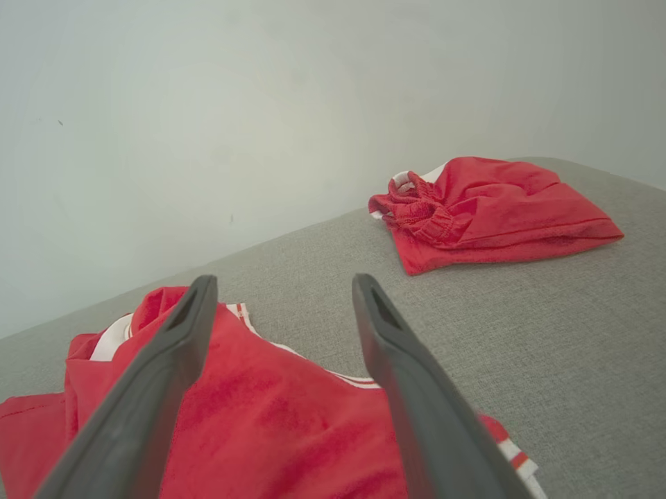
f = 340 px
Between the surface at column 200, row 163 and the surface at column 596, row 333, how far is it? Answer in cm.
Approx. 51.7 cm.

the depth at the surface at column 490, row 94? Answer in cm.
Approx. 55.5 cm.

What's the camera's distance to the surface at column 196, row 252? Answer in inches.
Approx. 23.2 in.

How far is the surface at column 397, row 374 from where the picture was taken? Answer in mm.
Approx. 76 mm.

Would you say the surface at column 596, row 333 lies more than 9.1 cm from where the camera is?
Yes.

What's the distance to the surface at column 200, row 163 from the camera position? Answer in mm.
Approx. 525 mm.

